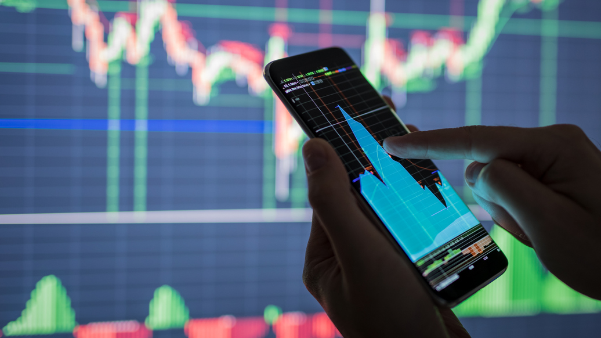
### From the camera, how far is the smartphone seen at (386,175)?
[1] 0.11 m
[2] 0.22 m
2

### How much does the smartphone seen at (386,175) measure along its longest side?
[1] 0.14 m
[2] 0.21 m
1

